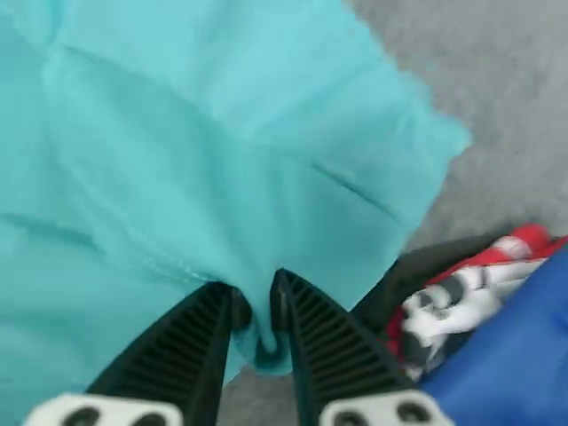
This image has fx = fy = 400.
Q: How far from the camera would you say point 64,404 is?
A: About 71 millimetres from the camera.
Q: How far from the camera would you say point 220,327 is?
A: About 107 millimetres from the camera.
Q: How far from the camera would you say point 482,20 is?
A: About 245 millimetres from the camera.
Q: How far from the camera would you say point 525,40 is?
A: About 259 millimetres from the camera.
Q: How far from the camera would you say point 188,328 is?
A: About 101 millimetres from the camera.
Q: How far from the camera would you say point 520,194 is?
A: About 260 millimetres from the camera.
